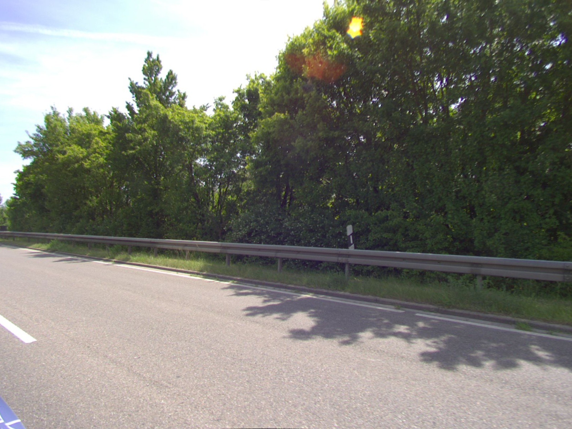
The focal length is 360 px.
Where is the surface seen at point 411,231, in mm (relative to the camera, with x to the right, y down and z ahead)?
(3266, 428, 9531)

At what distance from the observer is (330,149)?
10.3 m

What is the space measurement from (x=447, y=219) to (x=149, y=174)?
15.0 m

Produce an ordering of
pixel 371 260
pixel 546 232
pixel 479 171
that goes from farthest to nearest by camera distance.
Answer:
pixel 479 171, pixel 546 232, pixel 371 260

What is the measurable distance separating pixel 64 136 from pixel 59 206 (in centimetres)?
502

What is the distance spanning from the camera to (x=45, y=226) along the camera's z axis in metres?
28.8

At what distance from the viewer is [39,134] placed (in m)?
25.5

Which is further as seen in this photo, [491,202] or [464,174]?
[464,174]

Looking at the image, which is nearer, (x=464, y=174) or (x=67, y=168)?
(x=464, y=174)

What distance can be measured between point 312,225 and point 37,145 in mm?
23459

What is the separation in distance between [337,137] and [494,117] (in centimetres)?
432

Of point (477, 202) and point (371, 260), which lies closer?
point (371, 260)

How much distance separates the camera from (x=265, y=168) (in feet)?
38.3

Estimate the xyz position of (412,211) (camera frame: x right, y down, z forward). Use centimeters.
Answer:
(337, -7, 973)

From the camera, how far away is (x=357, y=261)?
7.93 meters

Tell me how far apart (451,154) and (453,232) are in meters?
1.90

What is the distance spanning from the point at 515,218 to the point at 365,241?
11.8 ft

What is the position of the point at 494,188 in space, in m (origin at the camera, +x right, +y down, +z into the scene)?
(4.99, -0.61, 8.82)

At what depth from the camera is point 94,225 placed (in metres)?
23.7

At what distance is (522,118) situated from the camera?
8.10m

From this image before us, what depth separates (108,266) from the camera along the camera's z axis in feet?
36.4

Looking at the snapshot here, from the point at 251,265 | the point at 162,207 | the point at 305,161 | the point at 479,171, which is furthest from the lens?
the point at 162,207

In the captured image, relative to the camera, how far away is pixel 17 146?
23484 mm
